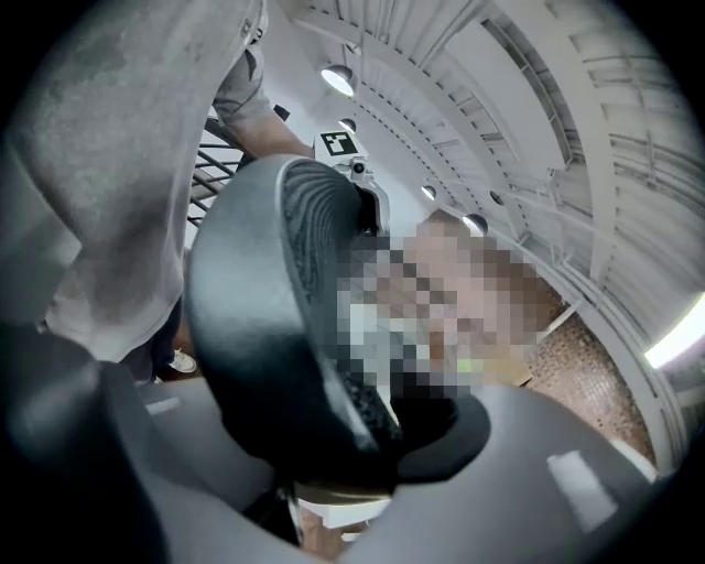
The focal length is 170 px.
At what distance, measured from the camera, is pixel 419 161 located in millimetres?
4675

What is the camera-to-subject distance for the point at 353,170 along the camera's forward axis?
245 mm

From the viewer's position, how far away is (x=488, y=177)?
1.945 m

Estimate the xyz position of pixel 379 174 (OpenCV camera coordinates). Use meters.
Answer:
(0.867, -3.570, 5.090)

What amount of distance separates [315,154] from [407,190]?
622.9cm

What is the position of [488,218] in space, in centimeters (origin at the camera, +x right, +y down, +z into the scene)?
(361.1, -163.2, 361.0)

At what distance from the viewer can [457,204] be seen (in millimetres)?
5129

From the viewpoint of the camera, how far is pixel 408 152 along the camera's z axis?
4530mm

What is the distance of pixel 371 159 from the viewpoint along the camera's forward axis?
4.775 m

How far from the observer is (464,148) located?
2218 mm

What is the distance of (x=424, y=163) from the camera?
4666mm

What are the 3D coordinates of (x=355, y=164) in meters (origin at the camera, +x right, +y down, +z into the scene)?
(0.002, -0.188, 0.241)

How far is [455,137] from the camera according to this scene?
2.133 meters
